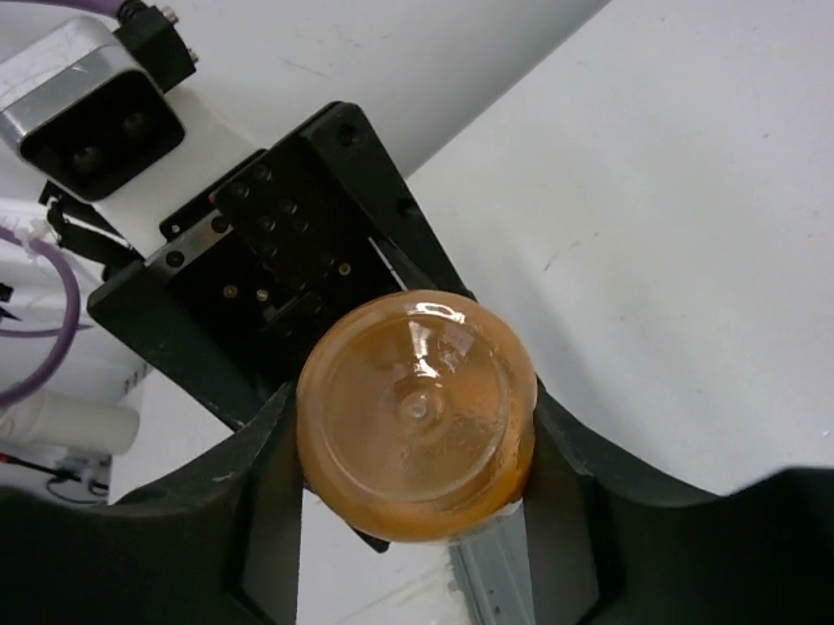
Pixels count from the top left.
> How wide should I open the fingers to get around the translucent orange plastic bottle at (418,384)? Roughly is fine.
About 5 cm.
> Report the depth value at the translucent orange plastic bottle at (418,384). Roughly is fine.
About 13 cm.
